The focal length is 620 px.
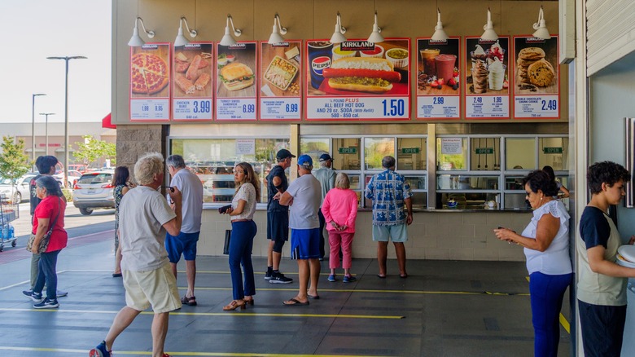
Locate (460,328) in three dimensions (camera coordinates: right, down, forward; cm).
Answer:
(157, 164, 685)

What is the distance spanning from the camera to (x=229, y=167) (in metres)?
12.3

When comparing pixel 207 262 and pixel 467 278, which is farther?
pixel 207 262

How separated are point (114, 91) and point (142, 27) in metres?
1.36

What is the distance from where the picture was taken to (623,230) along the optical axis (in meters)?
4.71

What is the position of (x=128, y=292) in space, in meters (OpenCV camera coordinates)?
(-1.65, 0.99, 5.43)

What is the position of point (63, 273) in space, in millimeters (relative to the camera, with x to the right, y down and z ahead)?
(-4334, 1616, 10609)

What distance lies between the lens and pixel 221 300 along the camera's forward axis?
27.5 feet

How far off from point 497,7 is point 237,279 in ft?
23.5

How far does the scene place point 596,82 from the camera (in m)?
4.84

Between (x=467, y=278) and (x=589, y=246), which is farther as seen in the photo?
(x=467, y=278)

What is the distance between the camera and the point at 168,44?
12125 mm

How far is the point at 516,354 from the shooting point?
5871mm

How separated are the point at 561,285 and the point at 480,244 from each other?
693 centimetres

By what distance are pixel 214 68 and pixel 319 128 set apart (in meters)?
2.34

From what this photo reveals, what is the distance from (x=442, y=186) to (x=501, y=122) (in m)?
1.59

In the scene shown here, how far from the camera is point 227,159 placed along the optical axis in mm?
12273

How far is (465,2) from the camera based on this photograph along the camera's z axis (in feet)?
37.8

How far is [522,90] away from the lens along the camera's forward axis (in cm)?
1134

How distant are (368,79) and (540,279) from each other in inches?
293

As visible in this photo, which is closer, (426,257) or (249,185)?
(249,185)

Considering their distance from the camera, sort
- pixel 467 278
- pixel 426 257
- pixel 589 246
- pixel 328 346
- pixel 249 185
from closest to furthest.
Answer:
pixel 589 246 → pixel 328 346 → pixel 249 185 → pixel 467 278 → pixel 426 257

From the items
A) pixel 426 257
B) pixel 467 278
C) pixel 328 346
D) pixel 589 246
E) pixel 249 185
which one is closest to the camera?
pixel 589 246
